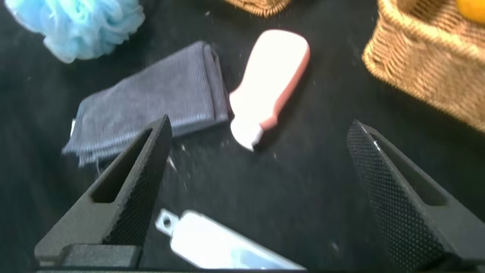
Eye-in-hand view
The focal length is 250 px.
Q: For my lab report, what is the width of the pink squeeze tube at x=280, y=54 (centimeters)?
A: About 4.8cm across.
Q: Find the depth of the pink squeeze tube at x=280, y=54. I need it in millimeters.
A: Depth: 231mm.
